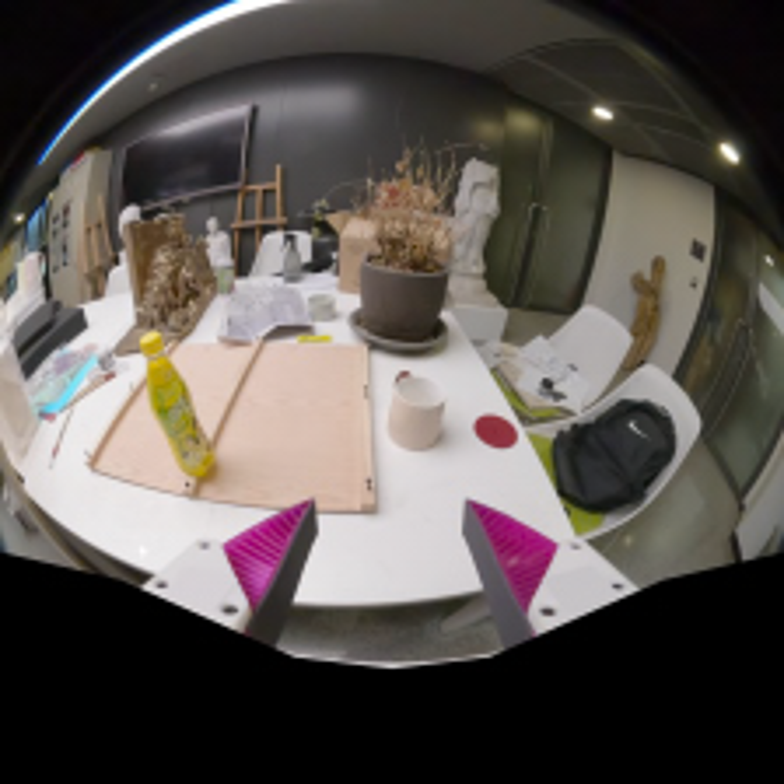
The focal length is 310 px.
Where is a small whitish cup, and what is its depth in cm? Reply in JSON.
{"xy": [418, 411], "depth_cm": 46.6}
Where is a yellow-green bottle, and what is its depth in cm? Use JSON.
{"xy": [176, 407], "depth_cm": 31.4}
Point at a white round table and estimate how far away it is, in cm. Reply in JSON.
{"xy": [386, 526], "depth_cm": 39.4}
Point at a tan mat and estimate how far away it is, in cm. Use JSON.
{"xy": [264, 414], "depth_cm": 53.6}
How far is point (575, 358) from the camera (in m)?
1.32
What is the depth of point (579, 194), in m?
2.56
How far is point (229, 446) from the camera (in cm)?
46.4
